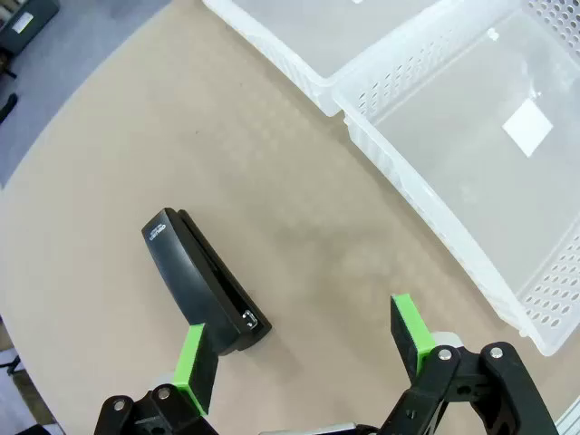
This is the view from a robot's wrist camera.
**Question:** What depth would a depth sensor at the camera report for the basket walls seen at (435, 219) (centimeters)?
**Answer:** 17.2

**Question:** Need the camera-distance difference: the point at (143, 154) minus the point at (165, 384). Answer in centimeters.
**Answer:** 18.4

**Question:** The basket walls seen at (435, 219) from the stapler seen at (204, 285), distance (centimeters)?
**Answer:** 14.7

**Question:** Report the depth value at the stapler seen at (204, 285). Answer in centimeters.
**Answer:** 20.4

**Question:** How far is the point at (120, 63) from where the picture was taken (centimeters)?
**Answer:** 29.6

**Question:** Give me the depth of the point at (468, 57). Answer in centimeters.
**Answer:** 24.0

